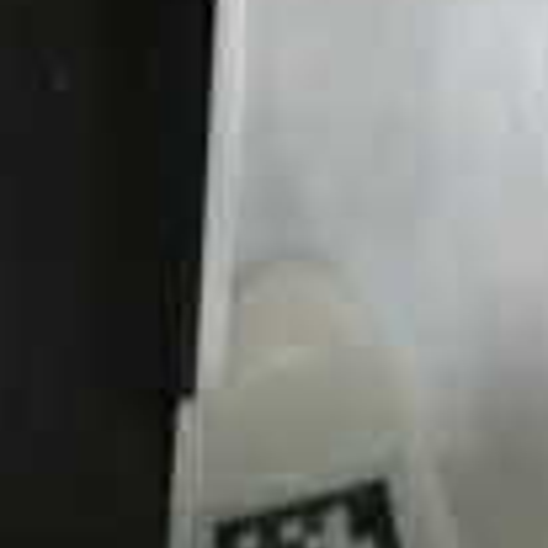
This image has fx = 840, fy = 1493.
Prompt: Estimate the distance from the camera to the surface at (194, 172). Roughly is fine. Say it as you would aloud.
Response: one hundred forty-one millimetres

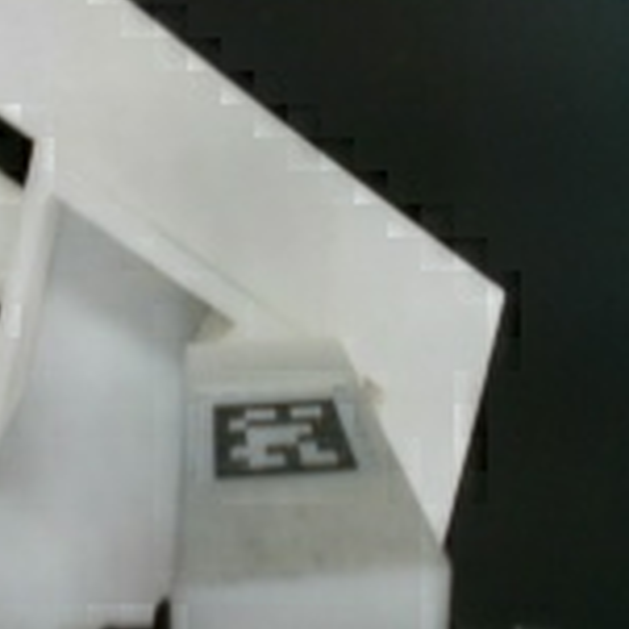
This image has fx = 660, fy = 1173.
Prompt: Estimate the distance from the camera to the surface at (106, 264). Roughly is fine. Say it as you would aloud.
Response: one hundred fifty-five millimetres

